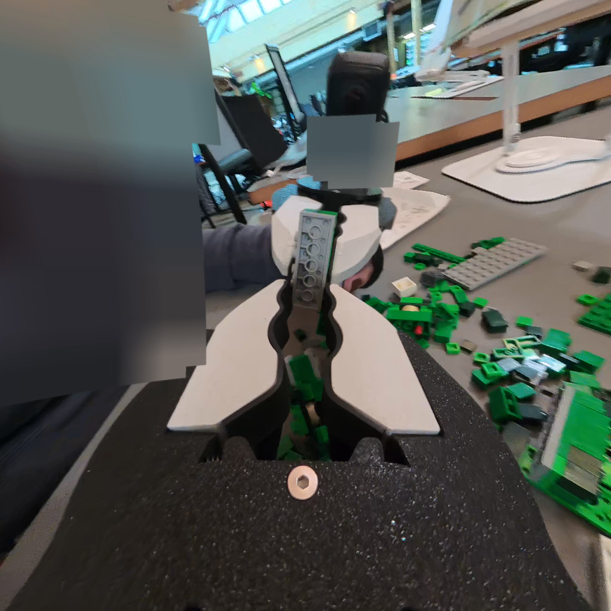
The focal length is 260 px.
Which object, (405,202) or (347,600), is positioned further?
(405,202)

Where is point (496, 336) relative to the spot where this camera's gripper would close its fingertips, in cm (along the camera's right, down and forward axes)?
(13.5, 3.1, 3.8)

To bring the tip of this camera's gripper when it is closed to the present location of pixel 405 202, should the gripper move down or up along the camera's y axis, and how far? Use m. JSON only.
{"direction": "up", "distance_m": 0.145}

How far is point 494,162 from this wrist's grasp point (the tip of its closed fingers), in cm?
45.5

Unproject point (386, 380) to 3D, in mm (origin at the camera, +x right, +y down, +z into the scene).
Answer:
(24, 22, 75)

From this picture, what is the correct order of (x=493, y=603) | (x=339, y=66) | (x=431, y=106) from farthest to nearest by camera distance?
1. (x=431, y=106)
2. (x=339, y=66)
3. (x=493, y=603)

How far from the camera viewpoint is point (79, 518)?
1.87 inches

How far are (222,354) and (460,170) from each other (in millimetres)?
509

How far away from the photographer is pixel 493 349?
0.549 feet

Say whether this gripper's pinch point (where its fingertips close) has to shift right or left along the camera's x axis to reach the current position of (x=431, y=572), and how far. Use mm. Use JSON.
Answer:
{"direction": "right", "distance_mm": 19}

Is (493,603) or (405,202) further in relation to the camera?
(405,202)

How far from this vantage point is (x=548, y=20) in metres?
0.270

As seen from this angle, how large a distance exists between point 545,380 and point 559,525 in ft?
0.240

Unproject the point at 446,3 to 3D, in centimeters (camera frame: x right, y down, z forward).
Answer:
(45.7, -98.1, 83.2)

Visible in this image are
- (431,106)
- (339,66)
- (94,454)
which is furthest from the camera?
(431,106)

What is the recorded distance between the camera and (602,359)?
5.59 inches

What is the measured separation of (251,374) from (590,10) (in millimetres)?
449

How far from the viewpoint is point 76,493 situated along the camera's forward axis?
0.051 metres

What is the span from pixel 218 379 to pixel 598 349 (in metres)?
0.216

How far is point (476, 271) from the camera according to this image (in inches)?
8.92

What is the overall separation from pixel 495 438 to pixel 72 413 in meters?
0.365

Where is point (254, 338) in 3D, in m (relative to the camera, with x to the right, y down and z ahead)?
(-0.018, 0.012, 0.090)

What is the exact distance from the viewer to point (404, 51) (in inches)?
193.67

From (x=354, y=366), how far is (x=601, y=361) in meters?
0.162

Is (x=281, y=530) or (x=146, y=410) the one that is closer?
(x=281, y=530)

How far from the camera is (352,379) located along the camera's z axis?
75 millimetres

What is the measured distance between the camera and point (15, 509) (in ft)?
0.768
